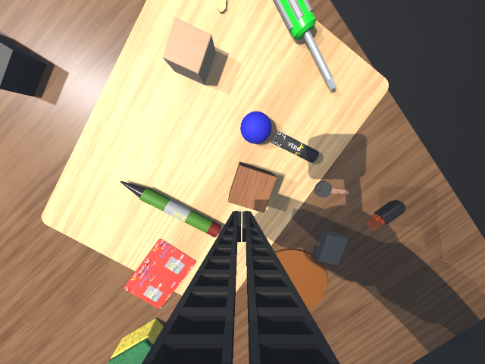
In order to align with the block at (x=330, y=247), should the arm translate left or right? Right.
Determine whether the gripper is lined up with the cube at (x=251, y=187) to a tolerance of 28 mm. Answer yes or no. Yes.
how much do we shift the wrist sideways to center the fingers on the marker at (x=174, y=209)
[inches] 2.9 in to the left.
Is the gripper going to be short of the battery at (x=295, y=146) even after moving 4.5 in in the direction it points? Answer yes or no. No.
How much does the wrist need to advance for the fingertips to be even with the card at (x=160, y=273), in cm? 6.0 cm.
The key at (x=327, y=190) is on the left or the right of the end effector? Right.
